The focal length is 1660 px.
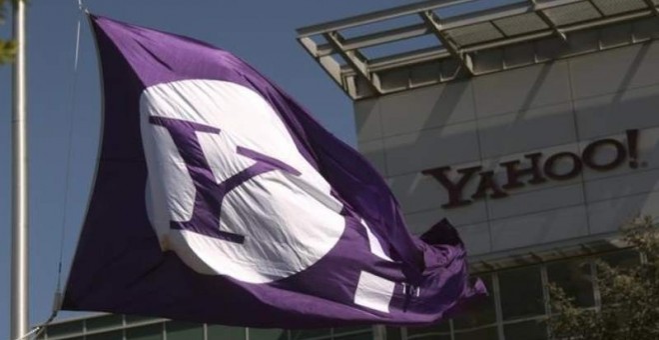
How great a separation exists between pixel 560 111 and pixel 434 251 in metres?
14.6

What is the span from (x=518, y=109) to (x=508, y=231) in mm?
2749

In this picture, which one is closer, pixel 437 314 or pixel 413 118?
pixel 437 314

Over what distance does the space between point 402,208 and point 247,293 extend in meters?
17.7

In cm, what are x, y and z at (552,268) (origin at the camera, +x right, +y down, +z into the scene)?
(460, 203, 3416)

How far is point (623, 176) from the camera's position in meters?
34.5

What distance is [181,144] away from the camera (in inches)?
740

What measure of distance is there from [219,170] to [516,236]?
1691 cm

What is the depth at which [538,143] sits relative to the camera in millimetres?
35562

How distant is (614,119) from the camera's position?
35.0 m

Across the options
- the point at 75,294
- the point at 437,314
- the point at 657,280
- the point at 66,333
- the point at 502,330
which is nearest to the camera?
the point at 75,294

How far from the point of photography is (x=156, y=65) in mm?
19031

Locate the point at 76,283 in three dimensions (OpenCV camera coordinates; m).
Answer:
(-2.64, 1.18, 17.31)

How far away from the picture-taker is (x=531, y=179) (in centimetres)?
3528

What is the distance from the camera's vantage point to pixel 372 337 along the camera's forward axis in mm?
35906

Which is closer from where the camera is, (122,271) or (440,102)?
(122,271)

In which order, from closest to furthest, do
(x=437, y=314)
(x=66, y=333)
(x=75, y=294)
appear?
(x=75, y=294) < (x=437, y=314) < (x=66, y=333)

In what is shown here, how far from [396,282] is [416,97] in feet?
55.5

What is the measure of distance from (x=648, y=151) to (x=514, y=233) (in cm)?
327

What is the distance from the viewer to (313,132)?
20516 millimetres

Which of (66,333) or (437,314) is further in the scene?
(66,333)

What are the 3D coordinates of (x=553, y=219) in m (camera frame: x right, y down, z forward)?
(4.71, 1.04, 34.81)

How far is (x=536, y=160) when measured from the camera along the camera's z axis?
35406 mm
